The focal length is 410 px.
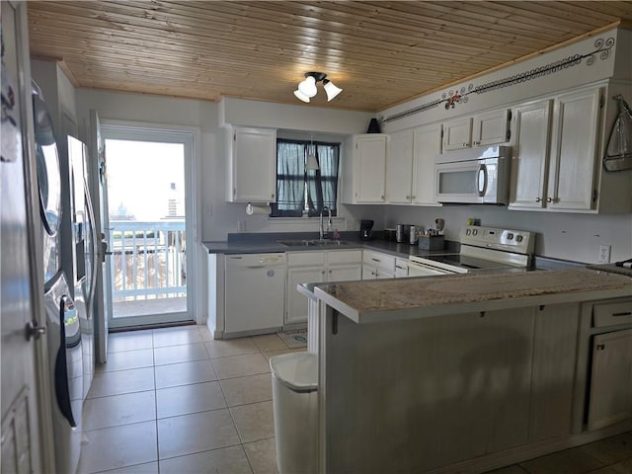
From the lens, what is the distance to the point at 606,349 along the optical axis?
2252 millimetres

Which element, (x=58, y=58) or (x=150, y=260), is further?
(x=150, y=260)

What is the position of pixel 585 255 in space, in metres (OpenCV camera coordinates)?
(1.85, 0.13, 2.85)

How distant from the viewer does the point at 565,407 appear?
2.25m

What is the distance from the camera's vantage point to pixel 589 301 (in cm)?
219

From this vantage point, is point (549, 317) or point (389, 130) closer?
point (549, 317)

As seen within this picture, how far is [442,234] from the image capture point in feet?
13.4

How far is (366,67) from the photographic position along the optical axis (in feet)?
10.3

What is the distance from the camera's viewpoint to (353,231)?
16.4ft

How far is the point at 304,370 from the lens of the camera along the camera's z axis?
78.8 inches

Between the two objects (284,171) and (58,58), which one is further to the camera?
(284,171)

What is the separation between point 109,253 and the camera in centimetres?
335

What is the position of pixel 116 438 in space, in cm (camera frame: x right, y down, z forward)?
(-115, 116, 237)

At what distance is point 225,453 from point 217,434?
7.6 inches

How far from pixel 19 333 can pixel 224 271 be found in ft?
8.70

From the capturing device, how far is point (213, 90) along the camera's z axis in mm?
3854

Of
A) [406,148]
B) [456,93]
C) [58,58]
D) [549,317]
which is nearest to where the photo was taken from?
[549,317]

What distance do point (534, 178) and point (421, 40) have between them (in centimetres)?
120

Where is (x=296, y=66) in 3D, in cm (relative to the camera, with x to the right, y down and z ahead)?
(-14, -128, 310)

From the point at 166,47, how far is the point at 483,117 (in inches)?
93.1

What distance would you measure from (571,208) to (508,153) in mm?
612

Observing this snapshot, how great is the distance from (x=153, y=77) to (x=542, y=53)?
2.94 meters

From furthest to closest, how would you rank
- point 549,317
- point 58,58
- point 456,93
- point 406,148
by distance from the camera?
point 406,148, point 456,93, point 58,58, point 549,317
